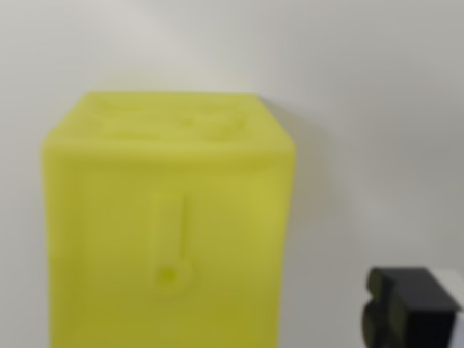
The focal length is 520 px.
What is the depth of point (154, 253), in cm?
12.5
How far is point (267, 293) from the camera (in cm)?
12.7
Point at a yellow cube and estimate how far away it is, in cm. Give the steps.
Pixel: (168, 185)
Edges: (47, 222), (285, 229)
Apparent size = √((285 - 47)² + (229 - 222)²) = 238 px
Real size ≈ 5.6 cm
Depth = focal length · real size / apparent size = 520 · 5.6 / 238 = 12.2 cm
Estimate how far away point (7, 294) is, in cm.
18.3
